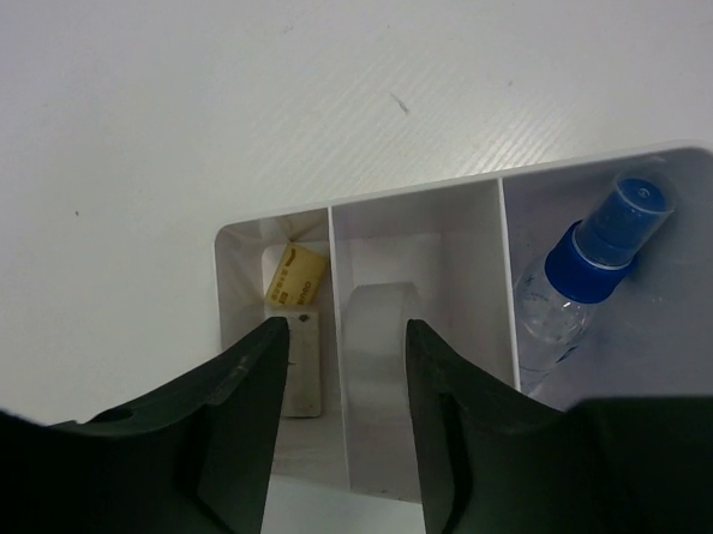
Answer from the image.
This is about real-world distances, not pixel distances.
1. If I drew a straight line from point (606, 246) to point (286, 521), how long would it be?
20.1 centimeters
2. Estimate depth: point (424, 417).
10.6 centimeters
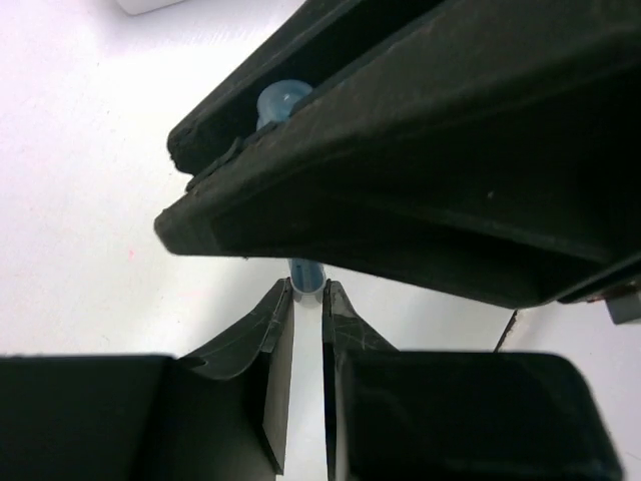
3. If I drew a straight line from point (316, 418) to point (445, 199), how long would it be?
32.7 centimeters
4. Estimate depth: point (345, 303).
11.9 centimeters
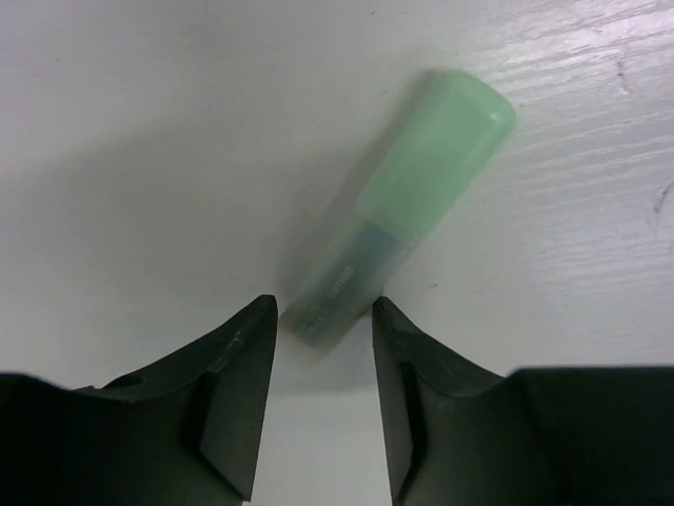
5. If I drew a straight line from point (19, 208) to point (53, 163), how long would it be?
2.7 centimeters
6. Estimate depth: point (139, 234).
15.1 centimeters
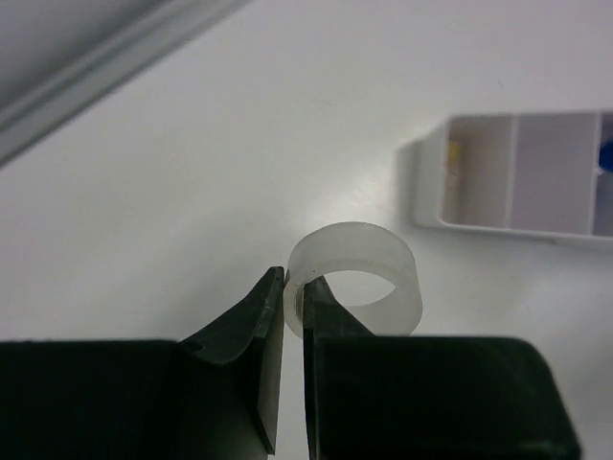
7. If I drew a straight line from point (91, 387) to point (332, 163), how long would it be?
35.1 centimeters
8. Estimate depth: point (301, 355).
36.9 centimeters
